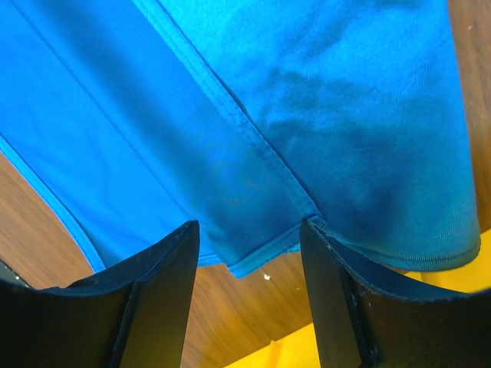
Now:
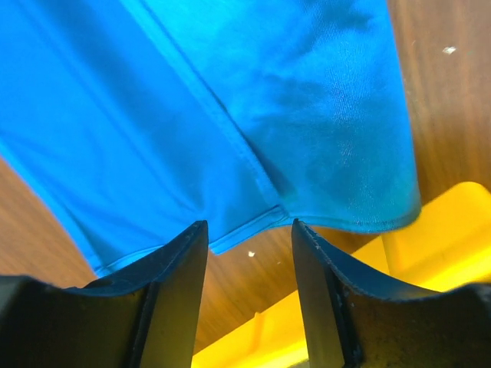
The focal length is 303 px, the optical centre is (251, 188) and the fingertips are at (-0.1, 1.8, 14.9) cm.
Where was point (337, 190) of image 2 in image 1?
[375, 215]
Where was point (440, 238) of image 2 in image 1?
out of view
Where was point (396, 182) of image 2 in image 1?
[452, 208]
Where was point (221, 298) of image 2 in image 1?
[236, 320]
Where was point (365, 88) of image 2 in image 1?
[413, 85]
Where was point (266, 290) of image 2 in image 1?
[284, 316]
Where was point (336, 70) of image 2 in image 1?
[373, 63]
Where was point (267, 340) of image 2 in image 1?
out of view
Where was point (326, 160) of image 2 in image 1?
[360, 177]
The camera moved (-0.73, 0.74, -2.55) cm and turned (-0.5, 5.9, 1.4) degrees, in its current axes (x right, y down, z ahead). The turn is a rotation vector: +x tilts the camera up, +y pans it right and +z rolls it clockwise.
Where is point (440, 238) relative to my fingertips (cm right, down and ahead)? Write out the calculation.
In image 1: out of view, so can't triangulate
Depth by eye ≈ 13.2 cm
Right of the camera ≈ 8.4 cm
Down from the camera ≈ 2.2 cm
From the fingertips = (right, down, depth) − fingertips = (8.4, 2.2, 13.2) − (-0.1, 1.8, 14.9) = (8.5, 0.4, -1.7) cm
Is that point where the fingertips would close? no
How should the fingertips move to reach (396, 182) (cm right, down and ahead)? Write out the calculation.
In image 1: (452, 208)
Lens distortion: small
With the camera's turn undone = (452, 208) rotated by (0.5, -5.9, -1.4) degrees = (410, 200)
Shift in y = 200 − 182 = 18 px
Pixels from centre = 200 − 188 = 12 px
Depth = (focal length × move down − pixels from centre × move ahead) ÷ shift = (303 × 0.74 − 12 × (-2.55)) ÷ 18 = (224.22 − (-30.6)) ÷ 18 = 254.82 ÷ 18 = 14.2 cm
Right of the camera = (x − centre x) × depth ÷ focal length = (396 − 251) × 14.2 ÷ 303 = 6.8 cm
Down from the camera = (y − centre y) × depth ÷ focal length = (182 − 188) × 14.2 ÷ 303 = -0.3 cm
From the fingertips = (right, down, depth) − fingertips = (6.8, -0.3, 14.2) − (-0.1, 1.8, 14.9) = (6.9, -2.1, -0.7) cm
Is that point where the fingertips would close? no
